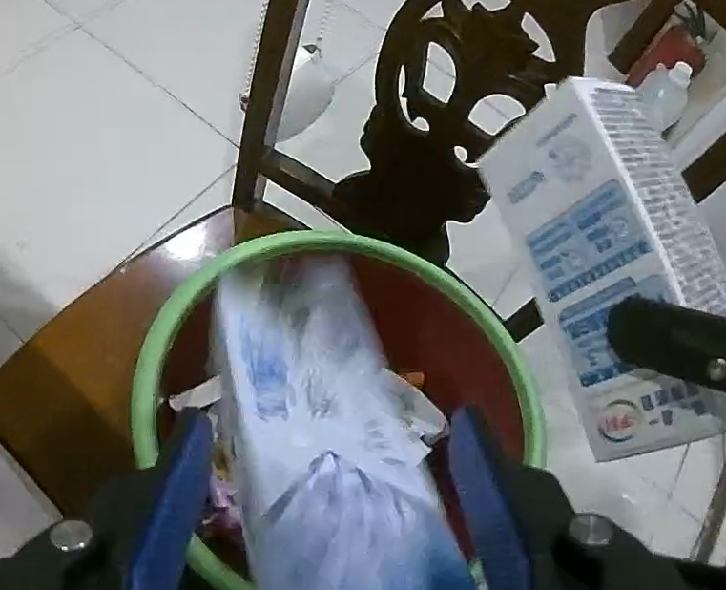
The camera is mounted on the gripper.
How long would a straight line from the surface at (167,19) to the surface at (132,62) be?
Approximately 0.176 metres.
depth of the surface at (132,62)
Approximately 1.215 metres.
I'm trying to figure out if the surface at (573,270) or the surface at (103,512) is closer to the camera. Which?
The surface at (103,512).
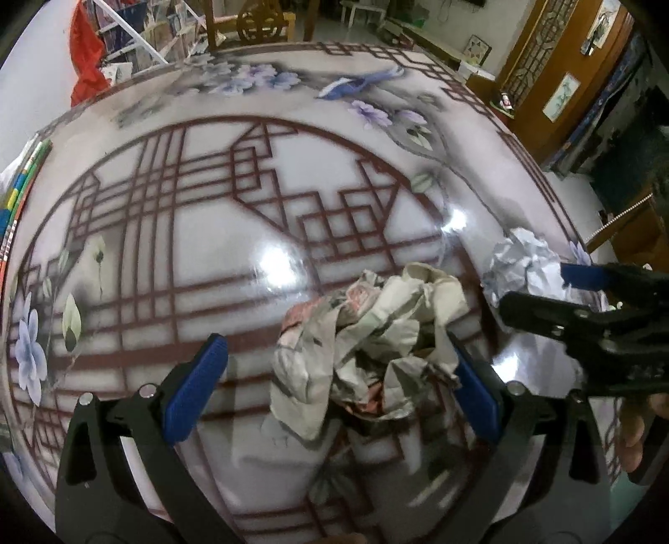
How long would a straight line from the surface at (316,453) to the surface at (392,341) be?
Approximately 0.078 metres.
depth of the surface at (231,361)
Approximately 0.121 metres.
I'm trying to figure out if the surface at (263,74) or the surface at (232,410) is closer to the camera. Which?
The surface at (232,410).
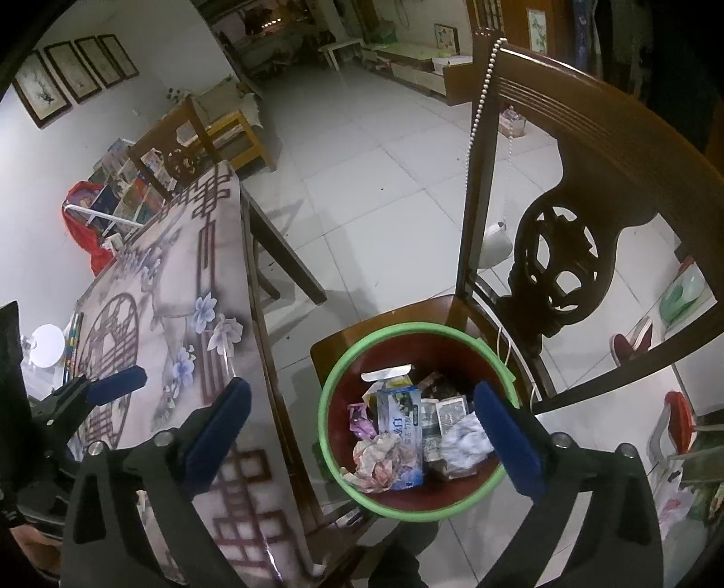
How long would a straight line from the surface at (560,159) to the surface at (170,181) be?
Approximately 2.478 metres.
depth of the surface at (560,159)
Approximately 1.235 metres.
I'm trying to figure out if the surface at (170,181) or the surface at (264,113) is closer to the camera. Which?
The surface at (170,181).
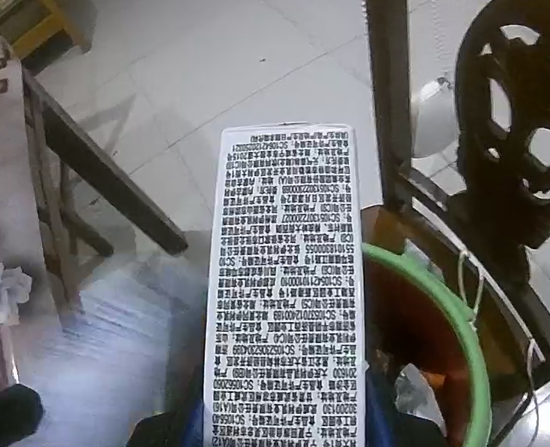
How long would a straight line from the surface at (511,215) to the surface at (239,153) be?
Approximately 0.373 metres.
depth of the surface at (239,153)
Approximately 0.122 metres.
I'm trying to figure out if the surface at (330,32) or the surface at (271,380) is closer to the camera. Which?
The surface at (271,380).
